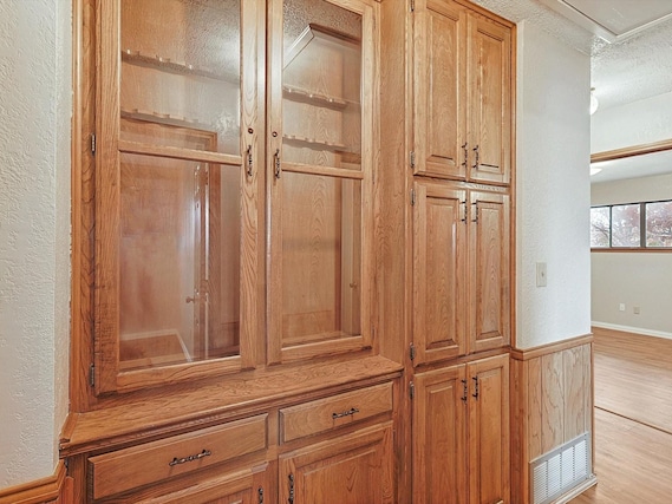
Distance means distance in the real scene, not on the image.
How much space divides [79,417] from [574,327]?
2258 millimetres

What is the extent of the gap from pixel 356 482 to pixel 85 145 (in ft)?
4.71

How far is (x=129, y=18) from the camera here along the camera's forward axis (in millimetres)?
1248

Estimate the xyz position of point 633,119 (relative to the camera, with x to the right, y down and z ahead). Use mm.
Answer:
(2287, -1016, 2970)

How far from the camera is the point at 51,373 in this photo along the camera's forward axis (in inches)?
35.2

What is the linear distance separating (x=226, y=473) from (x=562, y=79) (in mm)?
2382

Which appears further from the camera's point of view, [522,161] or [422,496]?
[522,161]

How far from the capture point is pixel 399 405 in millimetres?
1588

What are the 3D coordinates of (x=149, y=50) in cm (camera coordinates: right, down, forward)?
(-60, -65, 131)

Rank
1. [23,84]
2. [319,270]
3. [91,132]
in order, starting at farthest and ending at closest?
1. [319,270]
2. [91,132]
3. [23,84]

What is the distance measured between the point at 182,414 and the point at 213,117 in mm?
956

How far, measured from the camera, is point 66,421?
1.06 meters

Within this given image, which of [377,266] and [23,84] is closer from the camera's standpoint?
[23,84]

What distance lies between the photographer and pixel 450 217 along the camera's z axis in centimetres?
171

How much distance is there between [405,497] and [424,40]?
6.07 feet

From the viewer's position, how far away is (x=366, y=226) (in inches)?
64.9

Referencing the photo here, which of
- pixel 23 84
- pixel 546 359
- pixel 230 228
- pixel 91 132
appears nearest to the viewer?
pixel 23 84

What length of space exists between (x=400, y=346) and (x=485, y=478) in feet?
2.73

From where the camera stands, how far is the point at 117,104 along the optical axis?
1173mm

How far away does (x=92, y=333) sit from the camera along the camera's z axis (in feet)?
3.76

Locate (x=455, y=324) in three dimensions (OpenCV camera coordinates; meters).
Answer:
(0.52, 0.32, 1.72)

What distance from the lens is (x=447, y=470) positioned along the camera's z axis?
5.55 ft
